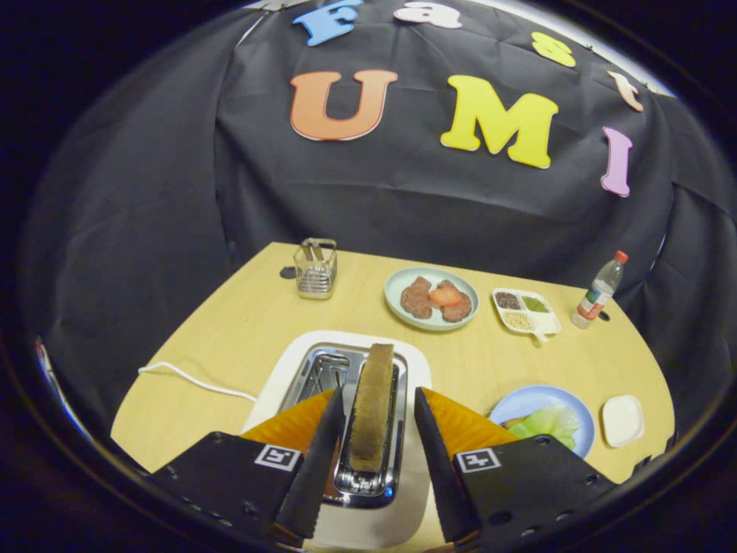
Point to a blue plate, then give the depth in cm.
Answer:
(534, 397), 26.6 cm

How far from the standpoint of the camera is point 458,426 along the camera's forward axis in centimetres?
8.7

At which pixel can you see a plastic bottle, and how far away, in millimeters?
[599,289], 376 millimeters

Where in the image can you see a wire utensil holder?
(315, 267)

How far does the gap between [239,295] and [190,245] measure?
1.165ft

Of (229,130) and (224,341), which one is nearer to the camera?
(224,341)

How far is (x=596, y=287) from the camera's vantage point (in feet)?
1.256

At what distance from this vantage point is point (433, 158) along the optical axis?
0.614m

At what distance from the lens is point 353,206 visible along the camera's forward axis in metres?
0.714

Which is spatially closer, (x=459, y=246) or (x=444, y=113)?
(x=444, y=113)

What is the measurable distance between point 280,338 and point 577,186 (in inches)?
38.24

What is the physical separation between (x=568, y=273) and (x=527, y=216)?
1.122 feet

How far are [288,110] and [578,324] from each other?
1.073 meters

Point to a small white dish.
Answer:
(622, 420)

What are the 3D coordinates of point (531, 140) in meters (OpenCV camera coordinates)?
(0.483, -0.488, 0.515)

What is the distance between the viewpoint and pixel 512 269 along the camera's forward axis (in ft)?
2.448

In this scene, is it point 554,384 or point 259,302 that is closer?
point 554,384

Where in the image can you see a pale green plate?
[400, 286]

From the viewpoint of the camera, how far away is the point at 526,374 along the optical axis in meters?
0.327

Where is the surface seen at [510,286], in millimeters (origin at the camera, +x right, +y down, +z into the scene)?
(386, 28, 594)

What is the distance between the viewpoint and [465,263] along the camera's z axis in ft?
2.499

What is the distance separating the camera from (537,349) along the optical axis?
381 millimetres

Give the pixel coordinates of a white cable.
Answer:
(193, 380)
